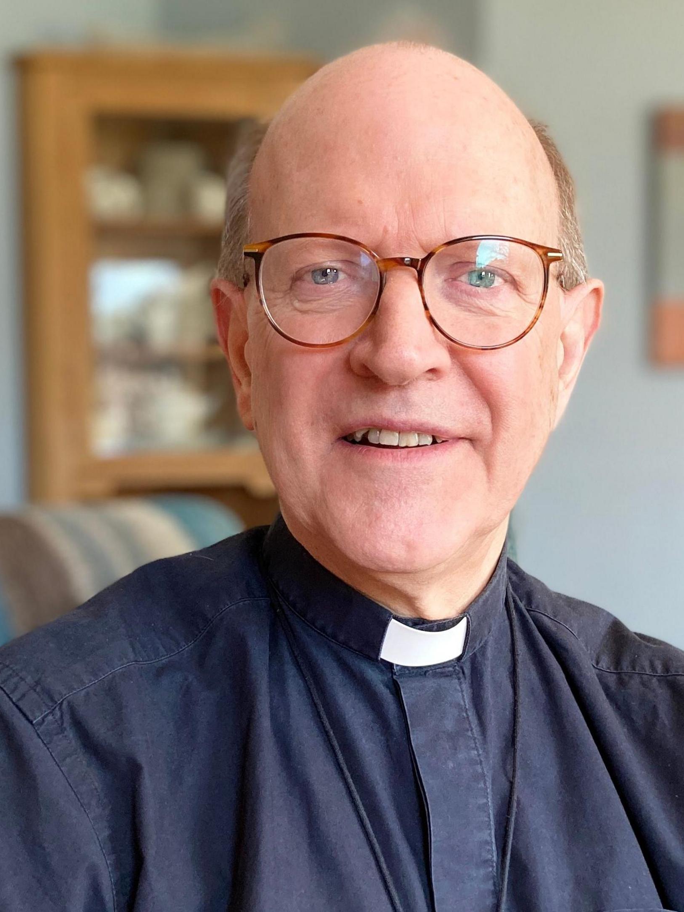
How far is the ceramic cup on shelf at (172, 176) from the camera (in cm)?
371.3
